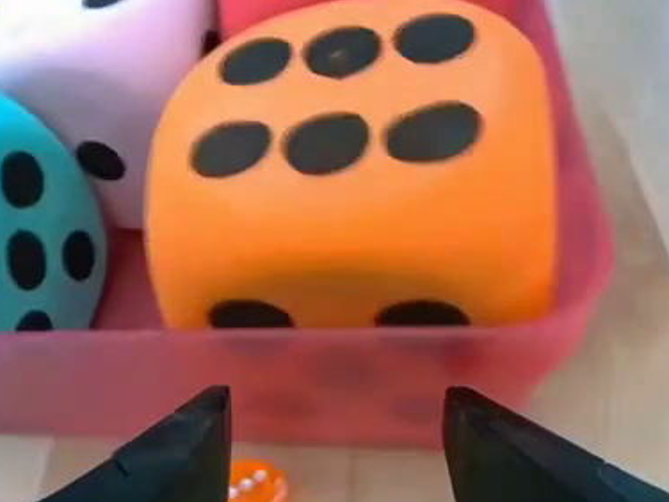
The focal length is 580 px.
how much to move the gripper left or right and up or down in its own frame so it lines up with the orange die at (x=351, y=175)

0.4 centimetres to the right, then 4.2 centimetres up

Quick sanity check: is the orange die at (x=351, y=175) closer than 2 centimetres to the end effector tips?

No

